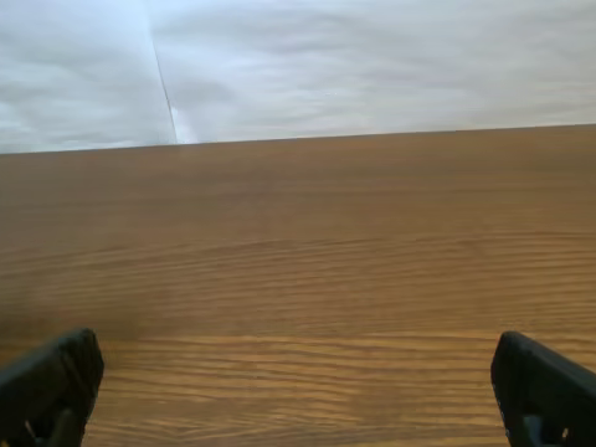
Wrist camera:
How much farther from the camera is the white sheet at <396, 62> than the point at <569, 396>, in mm? Format: JSON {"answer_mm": 496}
How much farther from the camera is the point at <291, 37> than the point at <559, 219>, in mm? Format: JSON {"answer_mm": 136}
How much farther from the camera is the point at <395, 260> than the point at <370, 350>, in mm? Format: JSON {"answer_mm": 82}
What distance separates the point at <134, 165> from the camera, in mm? Format: JSON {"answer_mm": 593}
